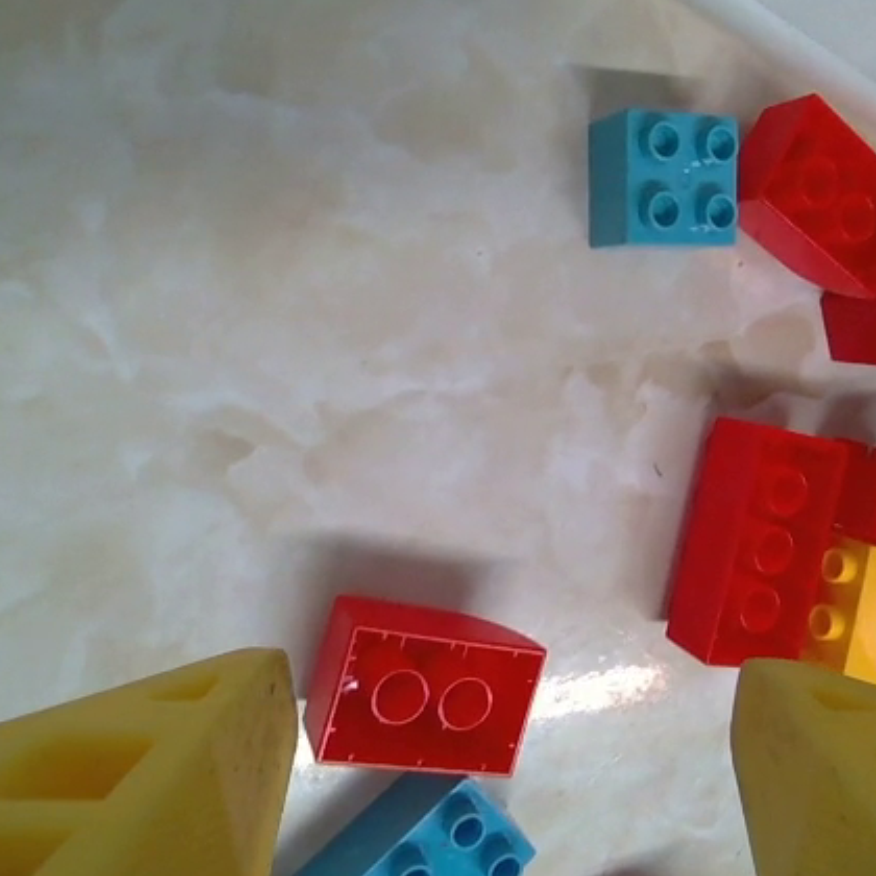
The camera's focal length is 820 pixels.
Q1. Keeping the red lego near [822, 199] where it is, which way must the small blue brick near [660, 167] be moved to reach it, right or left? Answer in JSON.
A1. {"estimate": "right"}

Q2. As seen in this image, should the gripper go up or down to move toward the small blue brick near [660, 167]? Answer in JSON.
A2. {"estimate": "up"}

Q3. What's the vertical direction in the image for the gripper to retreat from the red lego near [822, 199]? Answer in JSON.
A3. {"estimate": "down"}

